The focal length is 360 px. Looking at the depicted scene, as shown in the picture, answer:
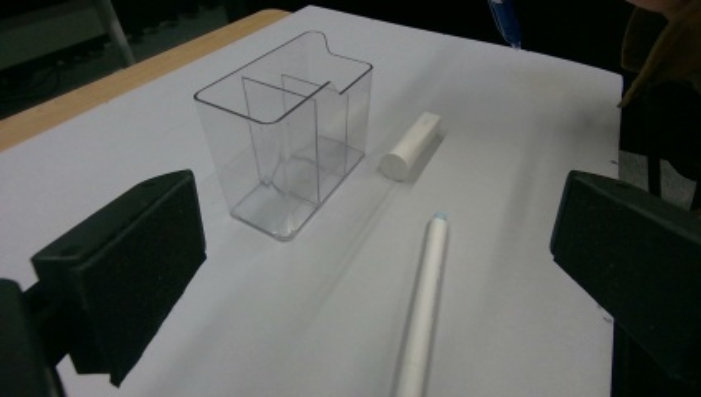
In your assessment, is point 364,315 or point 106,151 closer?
point 364,315

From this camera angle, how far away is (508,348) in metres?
0.212

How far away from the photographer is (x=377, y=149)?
348 mm

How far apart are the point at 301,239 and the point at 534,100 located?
1.084 feet

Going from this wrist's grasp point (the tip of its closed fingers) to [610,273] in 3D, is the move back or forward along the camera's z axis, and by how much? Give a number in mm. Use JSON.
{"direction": "back", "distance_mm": 42}

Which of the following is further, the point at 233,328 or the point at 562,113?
the point at 562,113

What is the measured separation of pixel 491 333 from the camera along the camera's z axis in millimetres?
218

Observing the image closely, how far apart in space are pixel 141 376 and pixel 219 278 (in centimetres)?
6.9

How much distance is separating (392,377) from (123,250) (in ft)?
0.581

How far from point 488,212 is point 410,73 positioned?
9.59 inches

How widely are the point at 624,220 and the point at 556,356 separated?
0.182 m

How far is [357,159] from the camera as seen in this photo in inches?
12.78

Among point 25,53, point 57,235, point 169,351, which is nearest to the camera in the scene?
point 169,351

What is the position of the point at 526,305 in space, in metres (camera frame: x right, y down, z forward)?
(0.115, 0.069, 0.233)

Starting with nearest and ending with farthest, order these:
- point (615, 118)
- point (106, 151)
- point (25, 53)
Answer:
point (106, 151), point (615, 118), point (25, 53)

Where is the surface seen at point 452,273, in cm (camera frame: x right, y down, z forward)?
(7.0, 5.2, 24.9)

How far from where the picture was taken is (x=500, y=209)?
0.963 feet

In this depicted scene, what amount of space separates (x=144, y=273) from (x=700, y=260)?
0.093 metres

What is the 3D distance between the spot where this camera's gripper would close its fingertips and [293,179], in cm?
13.1

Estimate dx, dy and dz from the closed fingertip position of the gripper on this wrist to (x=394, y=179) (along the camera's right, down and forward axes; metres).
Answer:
(0.029, -0.019, 0.204)

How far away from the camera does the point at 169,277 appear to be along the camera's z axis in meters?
0.073

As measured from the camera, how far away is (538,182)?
1.042 ft

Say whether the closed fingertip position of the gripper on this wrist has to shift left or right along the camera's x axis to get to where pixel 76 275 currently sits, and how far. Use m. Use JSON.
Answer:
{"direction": "left", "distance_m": 0.050}

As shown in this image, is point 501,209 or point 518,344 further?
point 501,209

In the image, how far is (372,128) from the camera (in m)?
0.373

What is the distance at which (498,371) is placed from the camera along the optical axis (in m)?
0.203

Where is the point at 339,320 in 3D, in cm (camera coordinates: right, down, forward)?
(-0.7, 7.5, 22.2)
